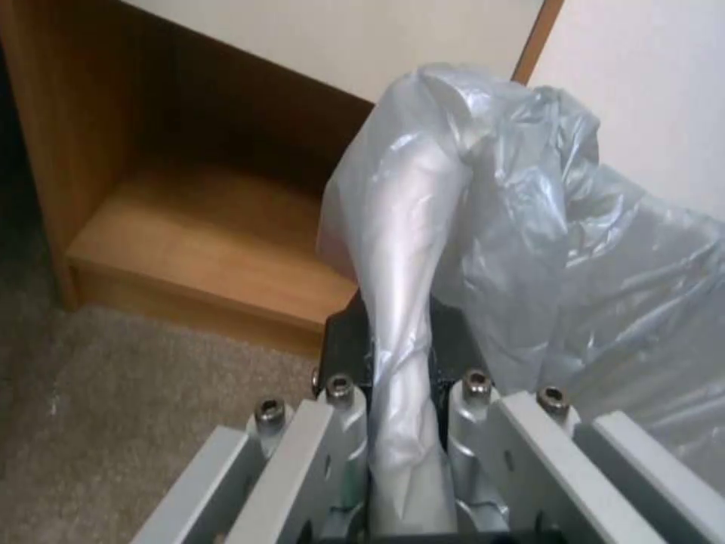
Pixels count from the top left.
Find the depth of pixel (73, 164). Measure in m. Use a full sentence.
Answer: Measured from the camera, pixel (73, 164) is 0.37 metres away.
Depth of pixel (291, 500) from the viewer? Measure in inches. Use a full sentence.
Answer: The distance from the camera to pixel (291, 500) is 3 inches.
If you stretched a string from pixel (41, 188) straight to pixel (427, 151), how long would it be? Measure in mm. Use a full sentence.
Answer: Measured point to point, pixel (41, 188) and pixel (427, 151) are 390 millimetres apart.
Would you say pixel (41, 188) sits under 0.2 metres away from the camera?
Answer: Nope.
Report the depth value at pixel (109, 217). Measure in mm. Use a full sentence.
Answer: From where the picture was taken, pixel (109, 217) is about 423 millimetres away.
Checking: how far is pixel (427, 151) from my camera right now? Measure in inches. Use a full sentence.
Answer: Looking through the camera, pixel (427, 151) is about 5 inches away.
